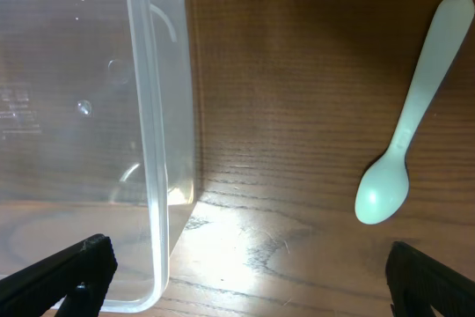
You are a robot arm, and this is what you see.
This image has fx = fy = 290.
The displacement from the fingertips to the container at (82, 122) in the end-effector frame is 129 millimetres to the left, 4 millimetres up and 140 millimetres forward.
